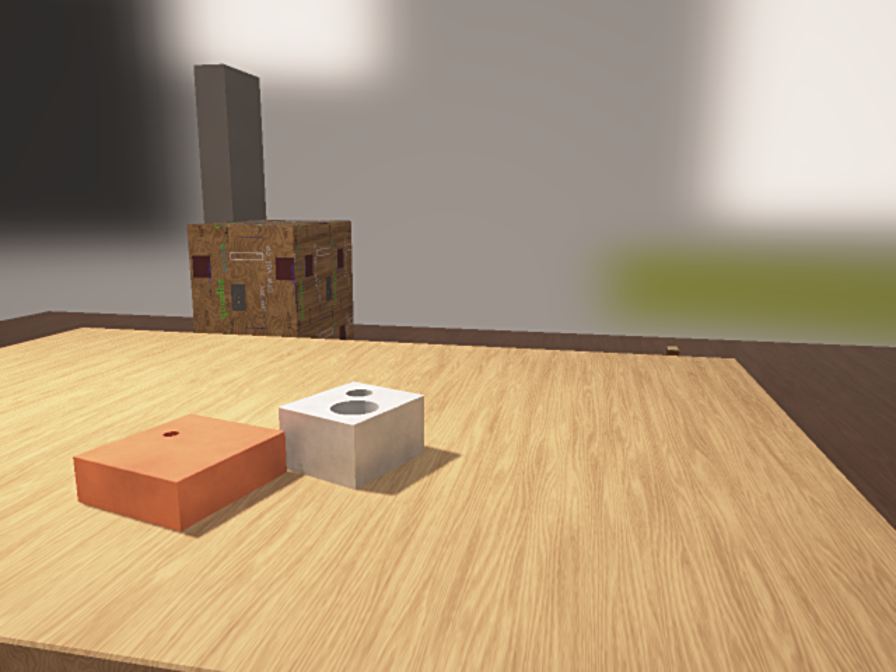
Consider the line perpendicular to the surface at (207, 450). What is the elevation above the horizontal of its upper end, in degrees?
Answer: 90
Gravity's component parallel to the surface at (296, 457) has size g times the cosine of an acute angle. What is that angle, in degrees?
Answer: 0
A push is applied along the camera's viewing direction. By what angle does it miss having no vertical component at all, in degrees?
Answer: 11
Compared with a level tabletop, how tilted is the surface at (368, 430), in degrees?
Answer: 90
